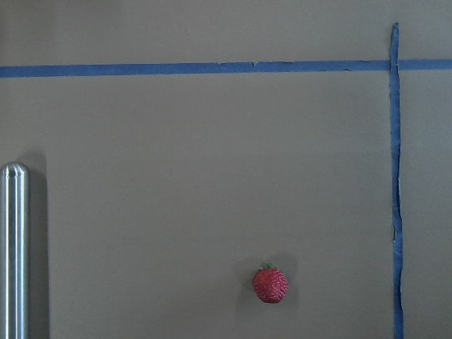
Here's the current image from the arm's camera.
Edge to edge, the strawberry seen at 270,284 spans 30 mm.
